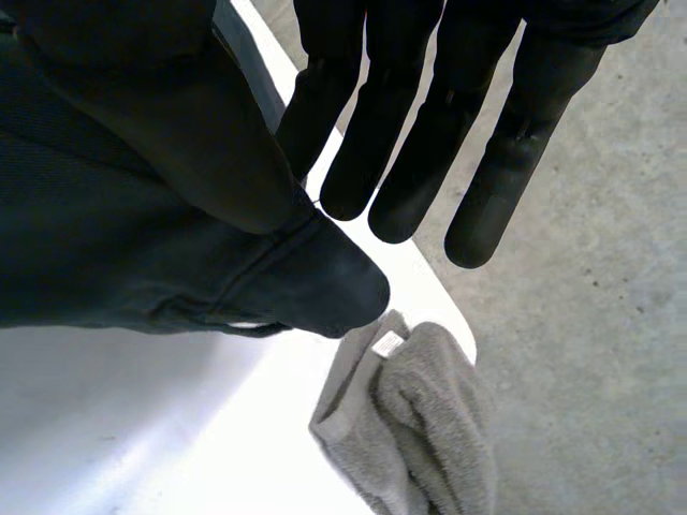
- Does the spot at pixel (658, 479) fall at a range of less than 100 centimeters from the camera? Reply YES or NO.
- YES
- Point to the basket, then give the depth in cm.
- I'd need a view that shows the basket, and this one doesn't.
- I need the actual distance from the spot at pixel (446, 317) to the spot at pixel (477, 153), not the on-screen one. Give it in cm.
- 26.0 centimeters
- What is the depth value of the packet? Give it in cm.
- I don't see the packet anywhere in the frame.
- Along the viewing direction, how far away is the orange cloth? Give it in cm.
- There isn't an orange cloth in this view.
